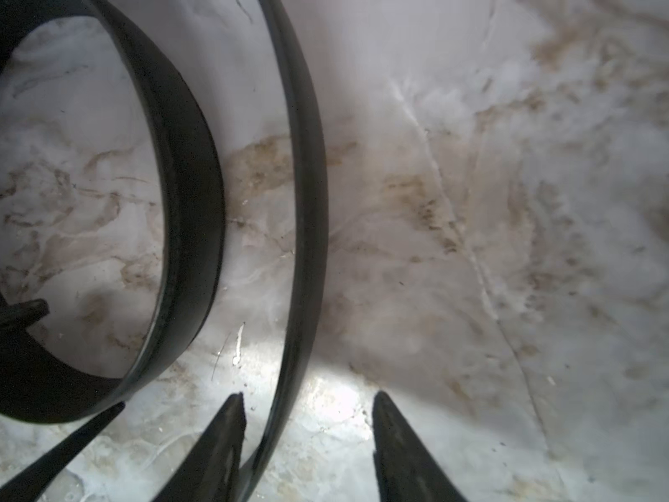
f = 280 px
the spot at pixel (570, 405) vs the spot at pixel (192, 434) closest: The spot at pixel (570, 405)
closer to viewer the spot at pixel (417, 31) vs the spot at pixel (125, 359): The spot at pixel (417, 31)
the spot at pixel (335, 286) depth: 0.115 m
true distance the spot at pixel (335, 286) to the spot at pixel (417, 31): 0.091 m
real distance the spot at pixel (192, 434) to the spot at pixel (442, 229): 0.145 m
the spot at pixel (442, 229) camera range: 0.106 m
